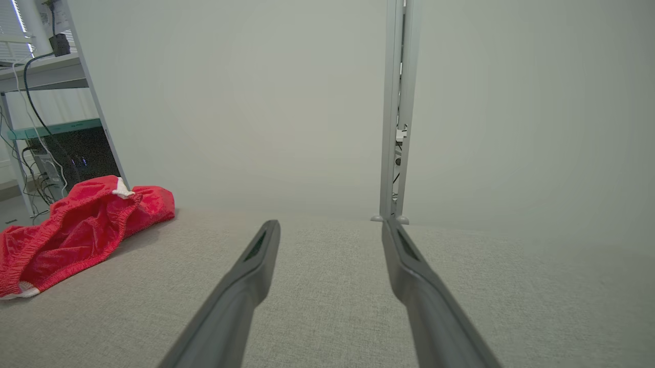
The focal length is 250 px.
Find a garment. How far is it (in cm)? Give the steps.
Pixel: (66, 234)
Opposite edges: (58, 201), (97, 264)
Span in pixels = √((97 - 58)² + (264 - 201)²) = 74 px
True span ≈ 10.2 cm
Depth = focal length × true span / span in pixels = 250 × 10.2 / 74 = 34.5 cm
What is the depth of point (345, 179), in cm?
70.9
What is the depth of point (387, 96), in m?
0.605
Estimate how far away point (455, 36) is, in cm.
52.5
